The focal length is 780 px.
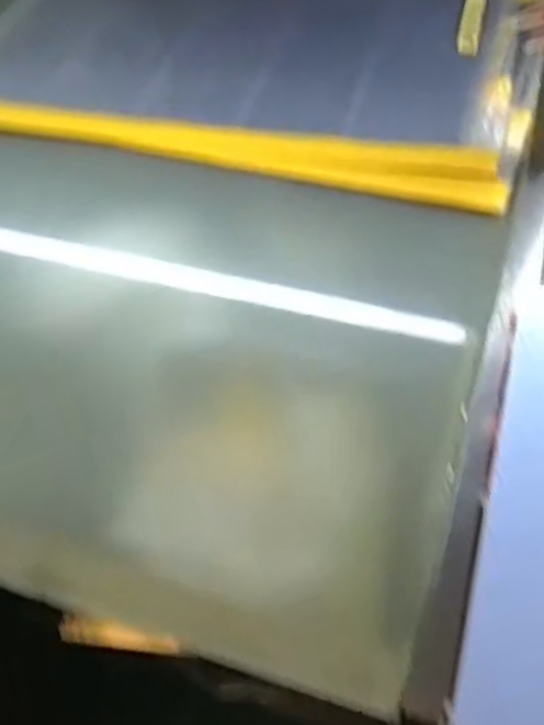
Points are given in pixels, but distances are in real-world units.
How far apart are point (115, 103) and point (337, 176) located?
29.5 centimetres

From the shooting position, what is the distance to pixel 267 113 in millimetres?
827

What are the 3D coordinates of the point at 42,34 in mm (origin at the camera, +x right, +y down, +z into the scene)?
(-279, -399, 928)

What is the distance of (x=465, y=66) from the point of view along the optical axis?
2.696 ft

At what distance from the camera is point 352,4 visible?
88.3 centimetres

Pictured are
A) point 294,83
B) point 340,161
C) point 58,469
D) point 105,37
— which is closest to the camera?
point 58,469

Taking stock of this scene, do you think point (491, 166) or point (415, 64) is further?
point (415, 64)

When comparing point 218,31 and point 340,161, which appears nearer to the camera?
point 340,161

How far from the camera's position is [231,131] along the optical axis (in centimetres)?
77.5

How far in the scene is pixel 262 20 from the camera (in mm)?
887

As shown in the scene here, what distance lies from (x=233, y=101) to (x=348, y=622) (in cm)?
56.7

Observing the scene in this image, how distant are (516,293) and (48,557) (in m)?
0.428

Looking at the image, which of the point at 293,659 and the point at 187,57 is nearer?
the point at 293,659

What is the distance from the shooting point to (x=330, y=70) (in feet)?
2.764

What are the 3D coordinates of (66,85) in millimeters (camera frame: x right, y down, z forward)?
(-238, -322, 890)

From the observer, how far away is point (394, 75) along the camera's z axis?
2.726 feet

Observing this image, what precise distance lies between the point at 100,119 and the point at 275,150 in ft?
0.647

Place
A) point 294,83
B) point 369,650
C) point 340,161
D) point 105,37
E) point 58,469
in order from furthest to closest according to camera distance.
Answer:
1. point 105,37
2. point 294,83
3. point 340,161
4. point 58,469
5. point 369,650

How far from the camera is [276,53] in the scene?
2.826 ft

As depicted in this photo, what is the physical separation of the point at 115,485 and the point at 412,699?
276 mm

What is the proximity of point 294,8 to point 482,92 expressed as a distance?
25.2 centimetres

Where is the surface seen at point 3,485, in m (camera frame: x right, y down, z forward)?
(-0.209, 0.094, 0.635)

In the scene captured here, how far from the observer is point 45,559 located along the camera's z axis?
1.910 feet
